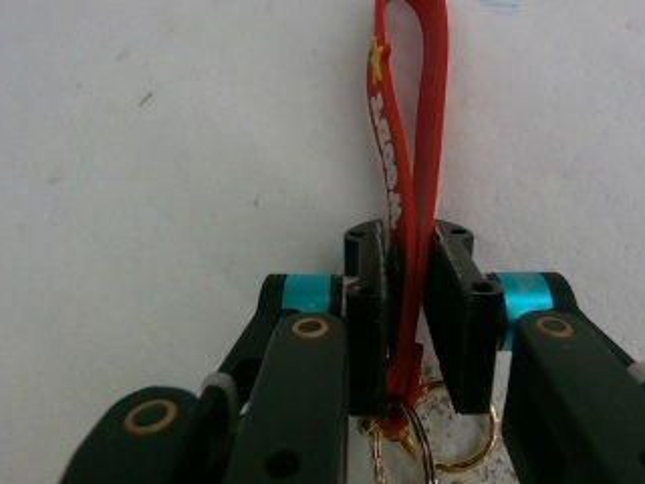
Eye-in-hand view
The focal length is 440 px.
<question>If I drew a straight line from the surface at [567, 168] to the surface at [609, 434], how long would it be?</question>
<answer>Roughly 7.9 cm.</answer>
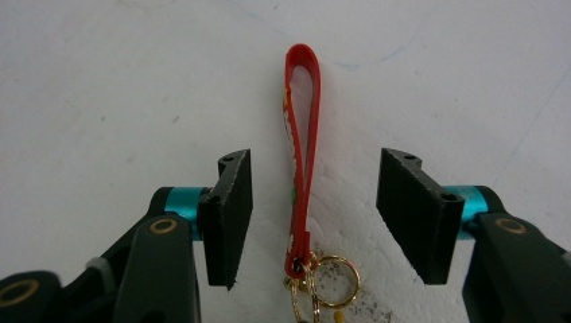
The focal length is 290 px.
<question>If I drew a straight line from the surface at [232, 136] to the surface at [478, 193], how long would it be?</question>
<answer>Roughly 11.2 cm.</answer>
